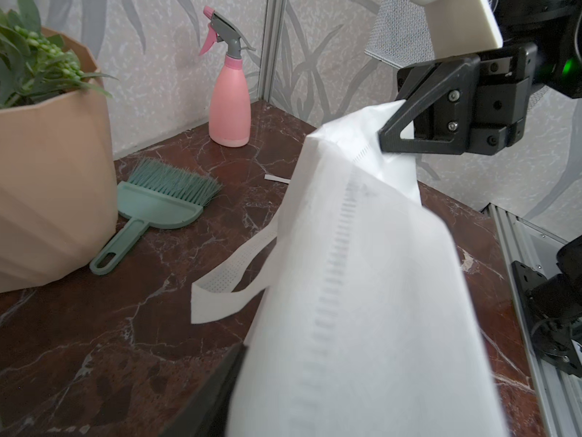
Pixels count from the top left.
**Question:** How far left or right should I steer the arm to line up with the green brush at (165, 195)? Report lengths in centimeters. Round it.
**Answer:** left: 22

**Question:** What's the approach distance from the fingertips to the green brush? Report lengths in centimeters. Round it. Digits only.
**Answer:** 28

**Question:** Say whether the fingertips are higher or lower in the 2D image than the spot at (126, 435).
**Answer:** higher

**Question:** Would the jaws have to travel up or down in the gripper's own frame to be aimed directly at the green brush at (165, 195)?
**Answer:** down

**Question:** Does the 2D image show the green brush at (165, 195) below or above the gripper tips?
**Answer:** above

